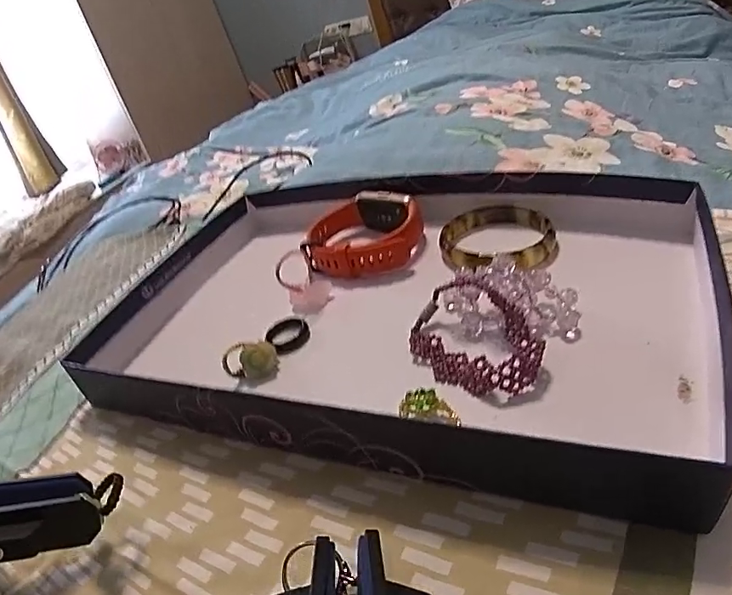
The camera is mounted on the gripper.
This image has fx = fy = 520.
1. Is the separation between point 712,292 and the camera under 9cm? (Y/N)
N
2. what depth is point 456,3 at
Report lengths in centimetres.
around 187.5cm
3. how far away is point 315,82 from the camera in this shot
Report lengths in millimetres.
around 1507mm
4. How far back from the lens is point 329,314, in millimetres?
around 262mm
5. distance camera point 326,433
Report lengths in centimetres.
around 17.0cm
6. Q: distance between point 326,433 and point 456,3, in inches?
around 85.1in
